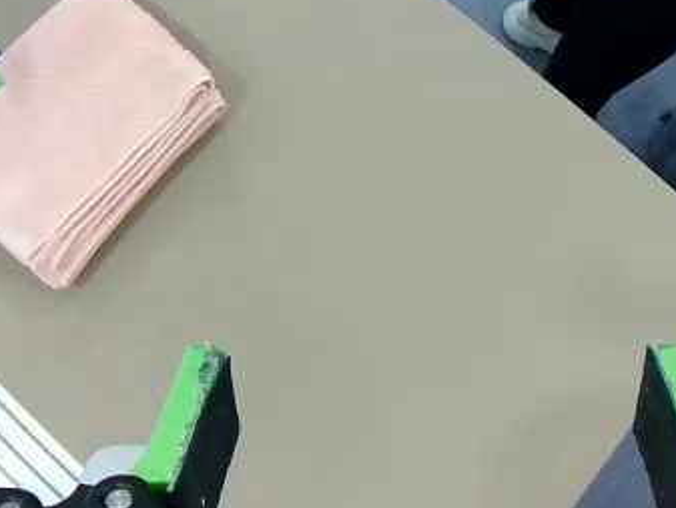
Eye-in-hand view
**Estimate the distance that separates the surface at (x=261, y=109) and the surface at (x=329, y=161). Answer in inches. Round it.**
3

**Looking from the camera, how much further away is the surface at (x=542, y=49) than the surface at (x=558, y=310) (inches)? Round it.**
38

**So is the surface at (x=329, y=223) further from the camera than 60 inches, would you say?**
nope

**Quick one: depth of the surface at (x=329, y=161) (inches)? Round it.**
28

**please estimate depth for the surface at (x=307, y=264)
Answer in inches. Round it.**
27

